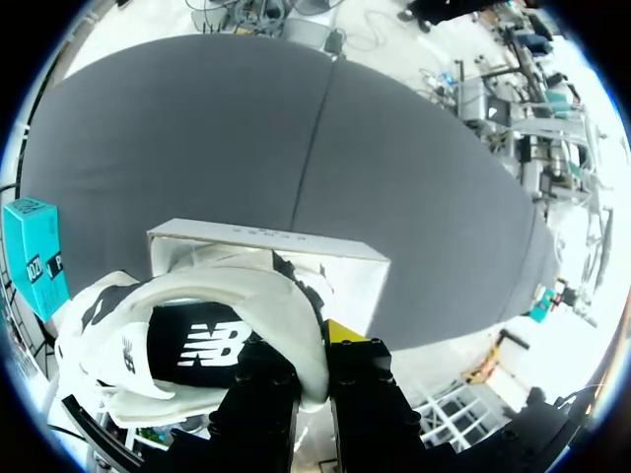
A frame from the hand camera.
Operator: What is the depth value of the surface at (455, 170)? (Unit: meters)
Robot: about 0.427 meters
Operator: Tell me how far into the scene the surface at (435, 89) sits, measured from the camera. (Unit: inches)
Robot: about 42.2 inches
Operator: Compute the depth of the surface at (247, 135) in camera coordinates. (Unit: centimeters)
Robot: about 31.2 centimeters
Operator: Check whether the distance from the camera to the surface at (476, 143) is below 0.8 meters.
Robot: yes
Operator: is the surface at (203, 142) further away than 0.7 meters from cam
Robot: no
